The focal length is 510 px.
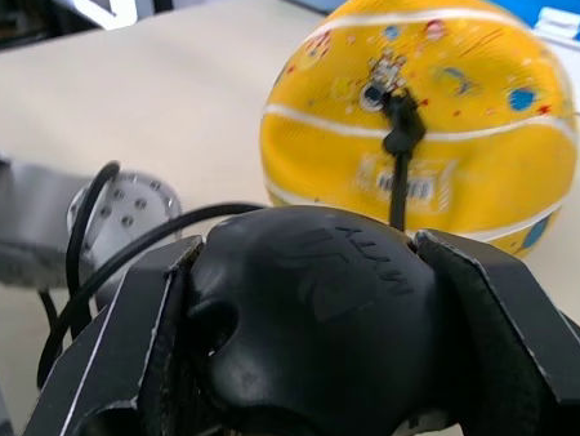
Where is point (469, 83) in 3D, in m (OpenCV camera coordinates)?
(0.083, -0.062, 0.237)

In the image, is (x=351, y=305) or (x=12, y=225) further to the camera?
(x=12, y=225)

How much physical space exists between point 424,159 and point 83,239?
167mm

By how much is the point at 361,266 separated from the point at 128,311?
34 millimetres

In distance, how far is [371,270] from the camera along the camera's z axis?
75 mm

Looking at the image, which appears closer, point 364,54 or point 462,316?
point 462,316

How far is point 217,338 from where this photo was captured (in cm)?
7.2

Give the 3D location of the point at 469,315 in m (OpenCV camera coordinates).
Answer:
(0.026, 0.014, 0.074)

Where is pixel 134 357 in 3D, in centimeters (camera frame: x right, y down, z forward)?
(-1.9, 1.7, 6.1)

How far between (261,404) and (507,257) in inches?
1.68

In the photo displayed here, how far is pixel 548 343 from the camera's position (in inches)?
2.47

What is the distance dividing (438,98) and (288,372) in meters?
0.207

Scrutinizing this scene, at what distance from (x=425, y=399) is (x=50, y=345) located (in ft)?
0.590

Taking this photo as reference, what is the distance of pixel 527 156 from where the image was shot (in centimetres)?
22.2

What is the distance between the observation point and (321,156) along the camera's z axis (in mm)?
266

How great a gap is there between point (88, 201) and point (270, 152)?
0.096m

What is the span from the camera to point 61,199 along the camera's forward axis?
24.6 centimetres

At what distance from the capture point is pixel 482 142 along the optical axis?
0.231 metres

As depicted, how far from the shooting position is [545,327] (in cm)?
6.5

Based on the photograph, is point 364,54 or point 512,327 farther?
point 364,54

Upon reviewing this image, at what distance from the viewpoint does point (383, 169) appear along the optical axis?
10.07 inches
